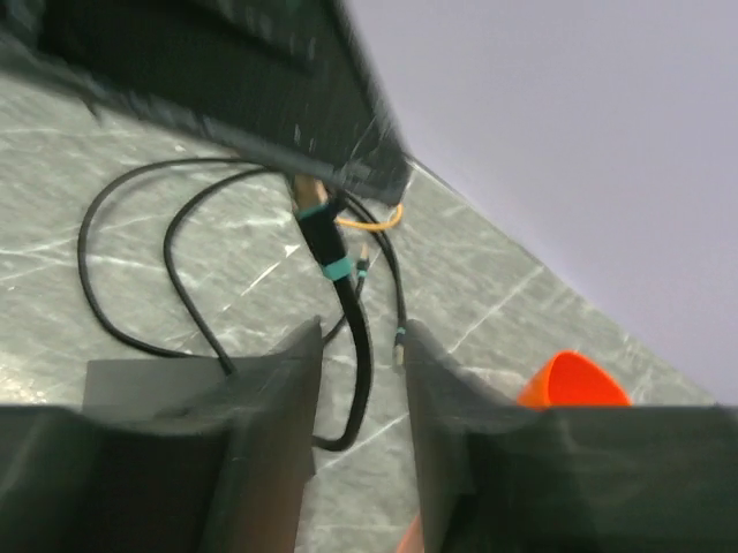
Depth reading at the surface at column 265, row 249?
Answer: 48.5 cm.
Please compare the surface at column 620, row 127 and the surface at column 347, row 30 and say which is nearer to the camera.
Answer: The surface at column 347, row 30.
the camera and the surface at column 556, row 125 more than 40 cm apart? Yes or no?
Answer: Yes.
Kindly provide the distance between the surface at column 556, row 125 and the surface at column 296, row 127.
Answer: 57.2 cm.
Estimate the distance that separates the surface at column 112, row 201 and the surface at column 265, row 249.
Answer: 15.4 cm.
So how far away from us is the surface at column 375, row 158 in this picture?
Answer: 11.5 cm.
